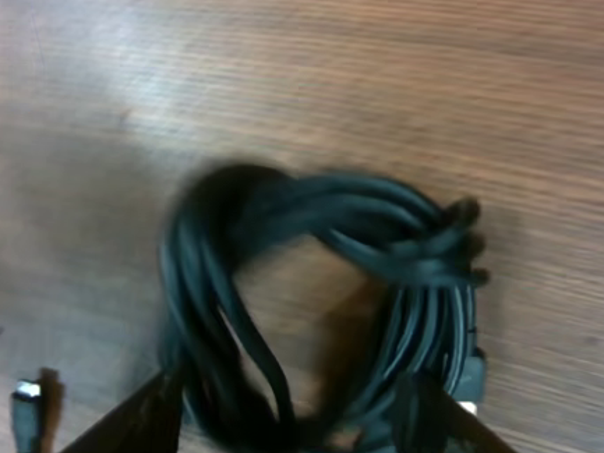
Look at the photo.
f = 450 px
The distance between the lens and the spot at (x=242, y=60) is 0.179 meters.
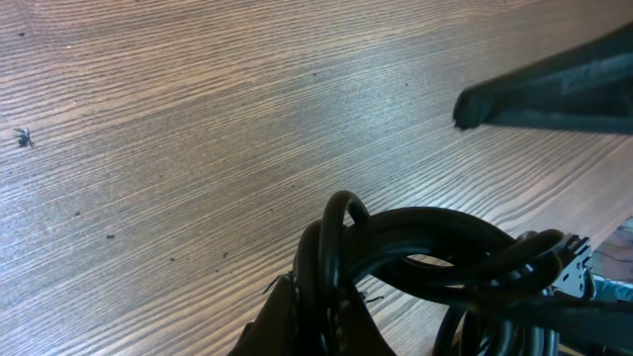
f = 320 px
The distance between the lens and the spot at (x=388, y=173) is 0.308 meters.
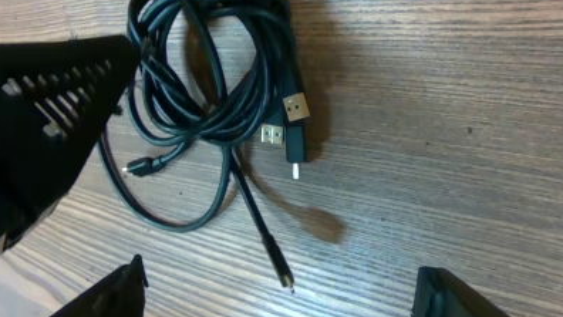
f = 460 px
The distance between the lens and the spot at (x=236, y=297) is 0.322 meters.
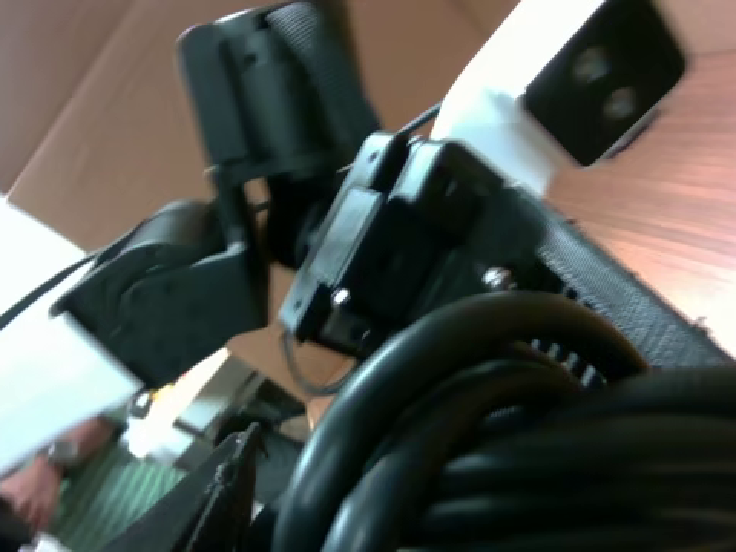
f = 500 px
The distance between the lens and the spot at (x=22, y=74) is 0.652 meters.
